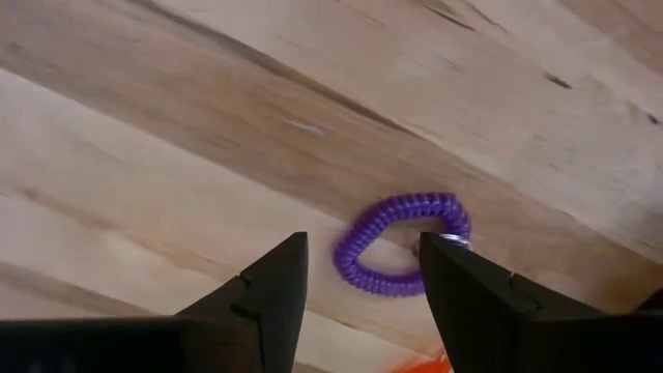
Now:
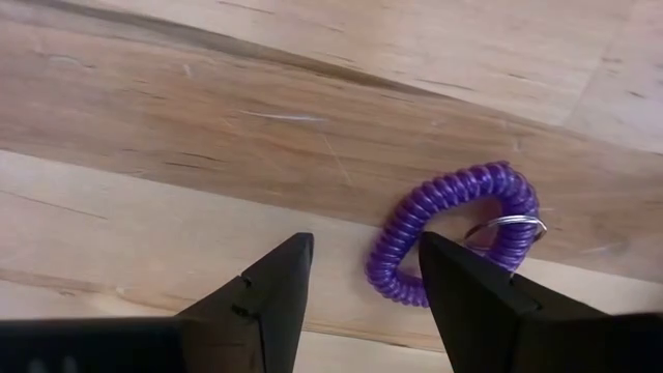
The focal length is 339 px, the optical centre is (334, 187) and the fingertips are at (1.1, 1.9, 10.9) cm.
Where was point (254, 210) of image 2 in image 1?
[257, 190]
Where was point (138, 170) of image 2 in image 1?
[177, 139]
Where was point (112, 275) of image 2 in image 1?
[126, 216]
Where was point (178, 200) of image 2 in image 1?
[201, 169]
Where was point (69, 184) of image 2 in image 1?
[120, 138]
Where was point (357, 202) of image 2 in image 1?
[336, 200]
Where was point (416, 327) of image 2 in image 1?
[362, 311]
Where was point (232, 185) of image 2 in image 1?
[246, 167]
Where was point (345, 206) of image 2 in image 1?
[326, 202]
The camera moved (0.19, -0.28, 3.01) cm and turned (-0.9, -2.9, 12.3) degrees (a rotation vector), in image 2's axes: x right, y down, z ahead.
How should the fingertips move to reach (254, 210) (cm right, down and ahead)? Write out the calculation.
In image 1: (257, 190)
Lens distortion: small
Without the rotation = (257, 190) rotated by (0.9, 2.9, -12.3) degrees = (277, 199)
Shift in x = 277 - 254 = 23 px
Pixels from centre = 277 - 334 = -57 px
Depth = (focal length × move right - pixels from centre × move ahead) / shift = (339 × 0.19 - (-57) × 3.01) / 23 = (64.41 - (-171.57)) / 23 = 235.98 / 23 = 10.3 cm
Right of the camera = (x - centre x) × depth / focal length = (254 - 334) × 10.3 / 339 = -2.4 cm
Down from the camera = (y - centre y) × depth / focal length = (210 - 187) × 10.3 / 339 = 0.7 cm
From the fingertips = (right, down, depth) - fingertips = (-2.4, 0.7, 10.3) - (1.1, 1.9, 10.9) = (-3.5, -1.2, -0.6) cm
Between the fingers? maybe
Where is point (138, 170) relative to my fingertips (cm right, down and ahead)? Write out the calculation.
In image 1: (177, 139)
Lens distortion: small
Without the rotation = (177, 139) rotated by (0.9, 2.9, -12.3) degrees = (190, 167)
Shift in x = 190 - 138 = 52 px
Pixels from centre = 190 - 334 = -144 px
Depth = (focal length × move right - pixels from centre × move ahead) / shift = (339 × 0.19 - (-144) × 3.01) / 52 = (64.41 - (-433.44)) / 52 = 497.85 / 52 = 9.6 cm
Right of the camera = (x - centre x) × depth / focal length = (138 - 334) × 9.6 / 339 = -5.6 cm
Down from the camera = (y - centre y) × depth / focal length = (170 - 187) × 9.6 / 339 = -0.5 cm
From the fingertips = (right, down, depth) - fingertips = (-5.6, -0.5, 9.6) - (1.1, 1.9, 10.9) = (-6.7, -2.4, -1.3) cm
Between the fingers? no
